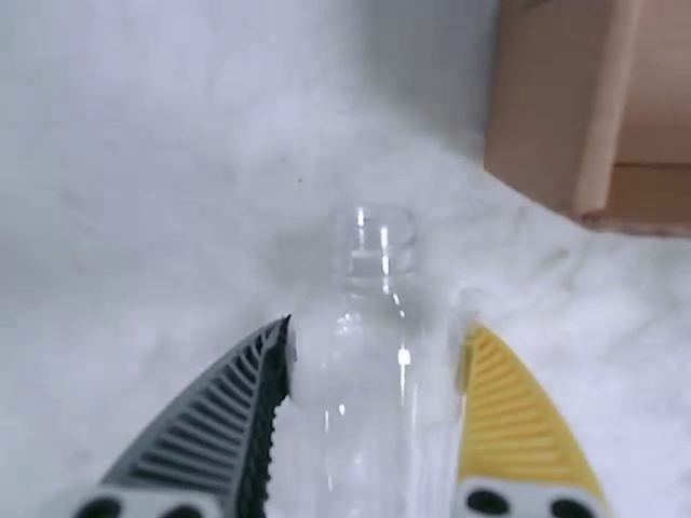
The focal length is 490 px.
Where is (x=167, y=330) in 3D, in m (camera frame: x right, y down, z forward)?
(-0.050, 0.019, 0.138)

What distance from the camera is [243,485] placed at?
8.0 centimetres

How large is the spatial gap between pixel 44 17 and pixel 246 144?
0.179 ft

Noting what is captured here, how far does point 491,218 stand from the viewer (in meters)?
0.128

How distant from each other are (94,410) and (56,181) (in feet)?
0.223

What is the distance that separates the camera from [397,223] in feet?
0.422

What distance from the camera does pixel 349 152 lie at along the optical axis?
123 mm

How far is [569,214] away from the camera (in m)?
0.074

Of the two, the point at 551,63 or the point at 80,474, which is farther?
the point at 80,474

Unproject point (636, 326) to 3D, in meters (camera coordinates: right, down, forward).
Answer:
(0.081, 0.018, 0.137)

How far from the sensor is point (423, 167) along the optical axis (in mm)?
124

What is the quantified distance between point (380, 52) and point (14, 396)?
14.2 centimetres

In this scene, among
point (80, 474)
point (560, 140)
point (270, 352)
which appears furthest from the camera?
point (80, 474)

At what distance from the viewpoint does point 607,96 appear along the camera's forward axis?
6.7 cm

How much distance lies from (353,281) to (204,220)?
0.141ft

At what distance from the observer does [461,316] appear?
135 millimetres

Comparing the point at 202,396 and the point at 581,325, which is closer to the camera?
the point at 202,396
